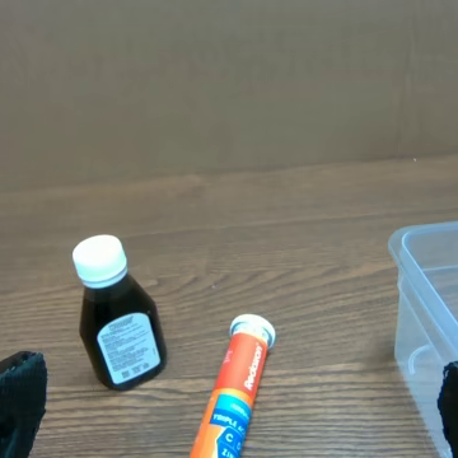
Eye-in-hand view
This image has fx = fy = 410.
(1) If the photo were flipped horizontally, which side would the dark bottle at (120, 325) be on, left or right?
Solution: Right
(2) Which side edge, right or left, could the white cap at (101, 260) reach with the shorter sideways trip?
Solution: Left
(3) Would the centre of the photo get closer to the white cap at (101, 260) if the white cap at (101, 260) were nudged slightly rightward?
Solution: Yes
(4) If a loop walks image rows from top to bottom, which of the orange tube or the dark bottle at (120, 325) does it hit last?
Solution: The orange tube
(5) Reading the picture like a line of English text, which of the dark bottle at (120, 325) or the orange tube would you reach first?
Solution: The dark bottle
